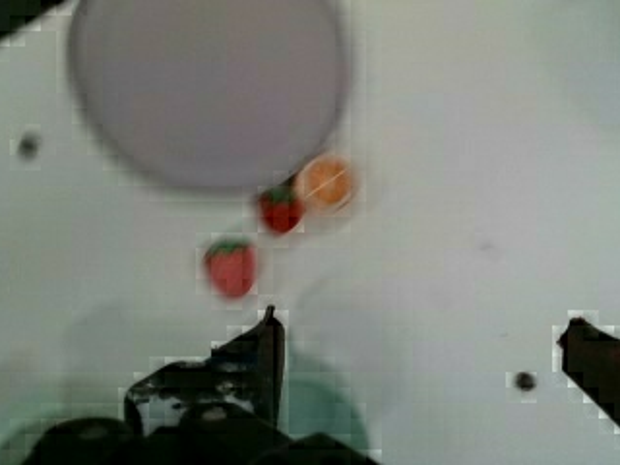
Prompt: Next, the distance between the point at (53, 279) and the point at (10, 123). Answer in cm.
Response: 14.7 cm

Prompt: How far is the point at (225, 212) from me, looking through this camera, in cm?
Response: 54.2 cm

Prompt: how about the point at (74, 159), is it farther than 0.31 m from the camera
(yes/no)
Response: yes

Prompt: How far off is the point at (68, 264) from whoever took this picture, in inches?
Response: 21.3 in

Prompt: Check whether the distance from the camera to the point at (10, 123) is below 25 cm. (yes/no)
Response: no

